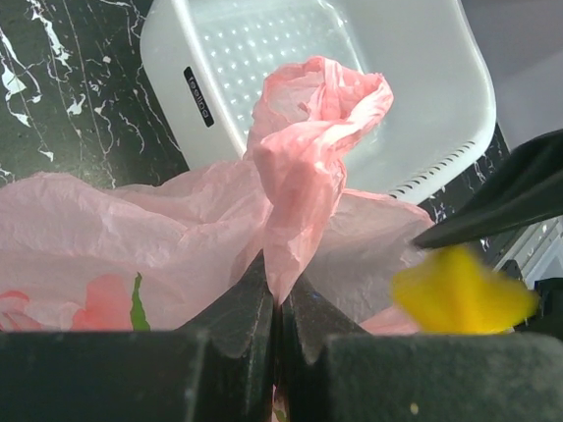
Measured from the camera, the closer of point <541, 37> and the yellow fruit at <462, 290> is the yellow fruit at <462, 290>.
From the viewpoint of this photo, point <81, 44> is 0.369 m away.
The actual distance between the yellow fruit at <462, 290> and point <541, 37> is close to 0.713 m.
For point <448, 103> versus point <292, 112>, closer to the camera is point <292, 112>.
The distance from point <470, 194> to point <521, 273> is 0.189 m.
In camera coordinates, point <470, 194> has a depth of 0.679 m.
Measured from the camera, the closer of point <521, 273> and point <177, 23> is point <177, 23>.
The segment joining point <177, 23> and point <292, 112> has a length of 0.188 m.
